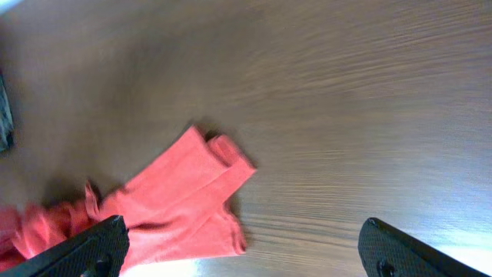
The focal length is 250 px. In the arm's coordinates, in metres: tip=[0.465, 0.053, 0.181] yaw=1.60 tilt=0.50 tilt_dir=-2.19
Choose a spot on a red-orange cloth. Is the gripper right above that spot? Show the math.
Red-orange cloth: pixel (170, 203)
Spot straight below the gripper: (315, 149)
Offset right in the picture ≈ -0.198 m
Offset up in the picture ≈ -0.095 m
Picture right, in the arm's axes = (cos(yaw), sin(yaw)) = (cos(1.60), sin(1.60)) = (-0.029, 1.000)
Picture up, in the arm's axes = (-sin(yaw), cos(yaw)) = (-1.000, -0.029)
Move = offset right × picture right + offset up × picture up = -0.198 × (-0.029, 1.000) + (-0.095) × (-1.000, -0.029) = (0.101, -0.195) m
New position = tip + move = (0.465, 0.053) + (0.101, -0.195) = (0.566, -0.142) m
Length of the move = √(0.101² + (-0.195)²) = 0.220 m
Lined up (within 0.02 m)? 0.220 ≥ 0.02, so no
